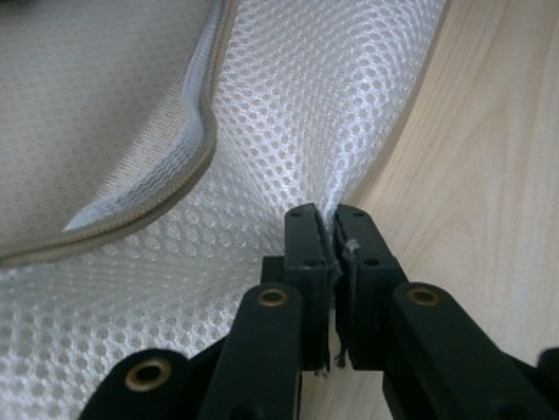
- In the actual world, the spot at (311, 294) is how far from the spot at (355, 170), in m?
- roughly 0.038 meters
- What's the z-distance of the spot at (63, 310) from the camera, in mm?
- 86 millimeters from the camera.
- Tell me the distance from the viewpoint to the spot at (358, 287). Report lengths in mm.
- The spot at (358, 287) sits about 73 millimeters away.
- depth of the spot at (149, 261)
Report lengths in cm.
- That's 9.1 centimeters.
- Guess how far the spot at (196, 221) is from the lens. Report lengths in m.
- About 0.093 meters.
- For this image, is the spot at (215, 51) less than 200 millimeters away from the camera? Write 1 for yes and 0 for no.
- 1
